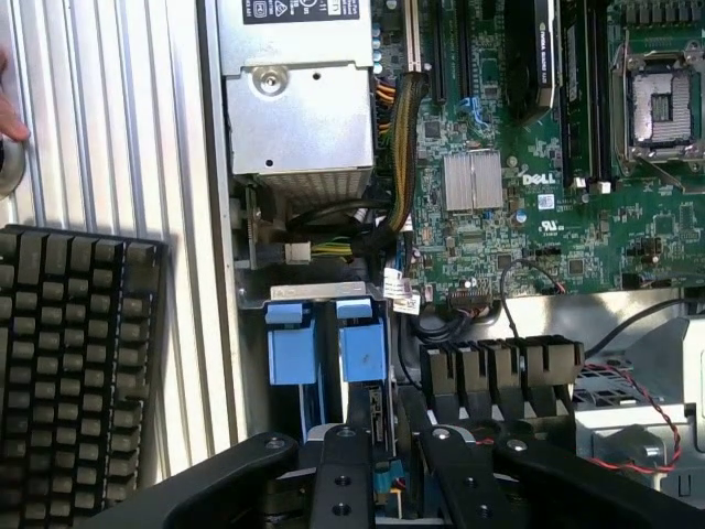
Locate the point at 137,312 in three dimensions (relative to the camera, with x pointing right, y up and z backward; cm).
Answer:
(-16.2, -3.2, -32.4)

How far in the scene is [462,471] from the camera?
0.292 ft

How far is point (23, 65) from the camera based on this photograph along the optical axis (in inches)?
13.78

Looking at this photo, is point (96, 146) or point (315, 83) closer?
point (315, 83)

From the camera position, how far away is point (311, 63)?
18.9 cm

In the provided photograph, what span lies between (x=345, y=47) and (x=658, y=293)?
0.331 meters

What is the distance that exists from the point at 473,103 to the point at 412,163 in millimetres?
104

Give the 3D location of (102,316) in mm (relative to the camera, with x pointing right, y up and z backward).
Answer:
(-191, -36, -330)

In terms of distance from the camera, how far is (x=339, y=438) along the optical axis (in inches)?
4.16

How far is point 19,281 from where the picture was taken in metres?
0.324

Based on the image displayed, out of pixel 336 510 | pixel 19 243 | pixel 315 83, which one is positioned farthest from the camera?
pixel 19 243

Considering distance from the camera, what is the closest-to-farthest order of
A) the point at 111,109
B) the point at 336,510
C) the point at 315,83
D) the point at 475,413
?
the point at 336,510
the point at 315,83
the point at 475,413
the point at 111,109

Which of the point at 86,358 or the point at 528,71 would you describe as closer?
the point at 528,71

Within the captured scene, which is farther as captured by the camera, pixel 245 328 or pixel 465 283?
pixel 465 283

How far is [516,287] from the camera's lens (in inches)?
13.67

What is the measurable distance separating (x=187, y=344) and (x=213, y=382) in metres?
0.039

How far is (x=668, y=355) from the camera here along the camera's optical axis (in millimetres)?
282

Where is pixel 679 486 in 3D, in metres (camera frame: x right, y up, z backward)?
(0.208, -0.138, -0.273)

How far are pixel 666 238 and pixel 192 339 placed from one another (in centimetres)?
40.0

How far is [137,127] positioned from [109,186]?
5.4cm

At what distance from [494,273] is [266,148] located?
224 millimetres

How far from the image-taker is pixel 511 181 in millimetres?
342

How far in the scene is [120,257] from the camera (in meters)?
0.329
